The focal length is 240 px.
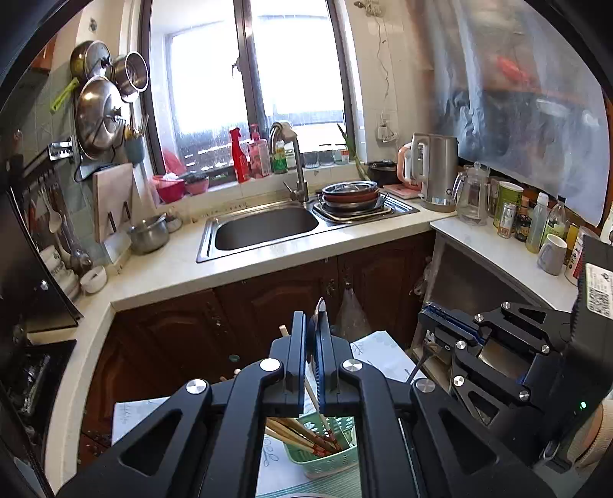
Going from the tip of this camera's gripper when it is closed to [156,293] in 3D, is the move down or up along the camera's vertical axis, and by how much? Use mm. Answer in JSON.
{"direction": "down", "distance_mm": 63}

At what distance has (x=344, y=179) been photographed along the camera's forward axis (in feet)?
4.03

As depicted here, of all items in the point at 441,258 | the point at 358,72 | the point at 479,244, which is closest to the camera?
the point at 479,244

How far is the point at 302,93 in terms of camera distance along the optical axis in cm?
107.5

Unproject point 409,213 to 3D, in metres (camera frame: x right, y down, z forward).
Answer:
(0.390, -0.174, 0.831)

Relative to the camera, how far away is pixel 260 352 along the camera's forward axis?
808 mm

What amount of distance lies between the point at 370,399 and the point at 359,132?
1.36 m

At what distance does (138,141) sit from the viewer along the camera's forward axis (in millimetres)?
759

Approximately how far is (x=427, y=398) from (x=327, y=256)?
651 mm

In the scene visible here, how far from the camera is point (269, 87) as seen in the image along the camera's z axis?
3.345ft

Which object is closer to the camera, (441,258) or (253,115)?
(441,258)

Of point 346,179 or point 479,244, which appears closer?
point 479,244

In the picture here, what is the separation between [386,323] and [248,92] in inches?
52.16

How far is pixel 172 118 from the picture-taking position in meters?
0.98

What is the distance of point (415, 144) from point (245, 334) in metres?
0.93

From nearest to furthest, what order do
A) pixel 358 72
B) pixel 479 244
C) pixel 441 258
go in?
pixel 479 244, pixel 441 258, pixel 358 72

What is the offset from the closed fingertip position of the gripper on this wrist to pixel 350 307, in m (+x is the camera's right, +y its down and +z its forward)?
(0.152, 0.131, 0.671)

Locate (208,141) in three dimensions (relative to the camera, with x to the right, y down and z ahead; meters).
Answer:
(-0.528, -0.638, 1.096)

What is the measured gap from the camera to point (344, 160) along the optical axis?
1220 mm

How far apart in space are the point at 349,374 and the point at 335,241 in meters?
0.64

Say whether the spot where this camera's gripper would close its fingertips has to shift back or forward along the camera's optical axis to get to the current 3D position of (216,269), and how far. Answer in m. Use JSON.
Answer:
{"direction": "forward", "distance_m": 0.508}

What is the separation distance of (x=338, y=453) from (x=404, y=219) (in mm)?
762

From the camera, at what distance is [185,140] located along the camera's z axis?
1.06m

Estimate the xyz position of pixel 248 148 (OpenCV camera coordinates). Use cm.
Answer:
(-28.7, -55.7, 106.8)

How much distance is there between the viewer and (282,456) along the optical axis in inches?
11.21

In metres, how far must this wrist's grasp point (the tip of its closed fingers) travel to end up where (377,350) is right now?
0.41

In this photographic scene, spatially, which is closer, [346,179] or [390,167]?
[390,167]
